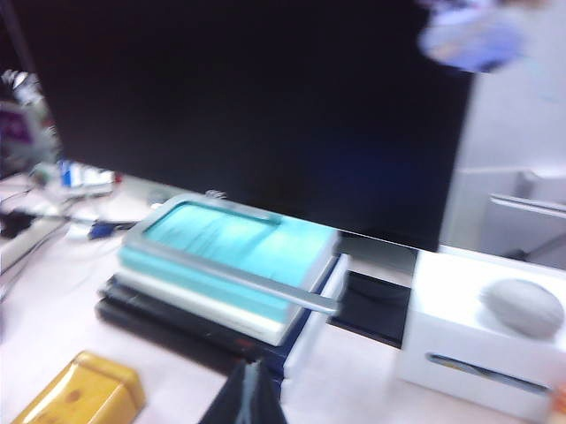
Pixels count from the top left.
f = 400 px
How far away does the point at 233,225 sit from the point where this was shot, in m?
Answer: 0.596m
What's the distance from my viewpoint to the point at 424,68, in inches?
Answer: 12.4in
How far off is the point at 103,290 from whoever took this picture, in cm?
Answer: 56.2cm
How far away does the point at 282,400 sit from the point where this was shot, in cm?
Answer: 46.4cm
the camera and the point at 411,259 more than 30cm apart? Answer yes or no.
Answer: yes
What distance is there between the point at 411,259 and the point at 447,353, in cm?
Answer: 25.3cm
